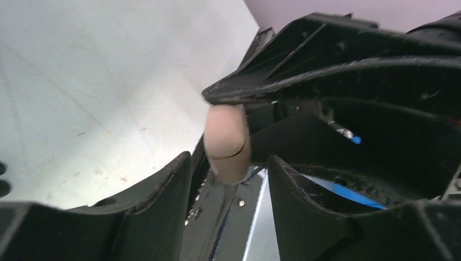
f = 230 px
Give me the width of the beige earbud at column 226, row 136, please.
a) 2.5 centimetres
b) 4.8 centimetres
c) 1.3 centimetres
a

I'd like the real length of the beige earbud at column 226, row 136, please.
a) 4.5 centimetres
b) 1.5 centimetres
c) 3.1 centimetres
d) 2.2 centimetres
a

